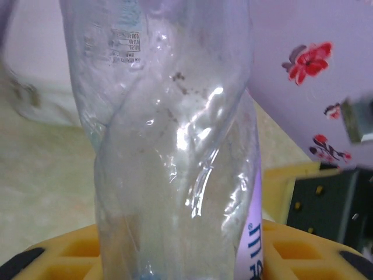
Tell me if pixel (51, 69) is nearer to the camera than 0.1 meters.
No.
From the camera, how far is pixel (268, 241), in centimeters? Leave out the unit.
6.8
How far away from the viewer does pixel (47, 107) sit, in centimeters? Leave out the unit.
30.6
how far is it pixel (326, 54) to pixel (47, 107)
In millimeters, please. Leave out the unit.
579
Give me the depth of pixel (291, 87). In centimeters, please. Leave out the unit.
60.9
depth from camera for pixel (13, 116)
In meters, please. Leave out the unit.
0.329
